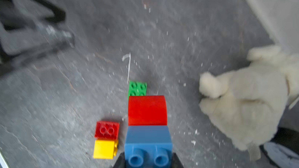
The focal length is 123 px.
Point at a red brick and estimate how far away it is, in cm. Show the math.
Pixel: (147, 110)
Opposite edges: (128, 110), (166, 110)
Size in pixels = 166 − 128 = 38 px
Actual size ≈ 3.1 cm
Depth = focal length × actual size ÷ size in pixels = 123 × 3.1 ÷ 38 = 10.0 cm
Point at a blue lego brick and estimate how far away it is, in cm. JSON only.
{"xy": [148, 157], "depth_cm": 7.9}
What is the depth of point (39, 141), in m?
0.261
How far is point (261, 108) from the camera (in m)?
0.195
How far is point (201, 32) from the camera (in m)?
0.326
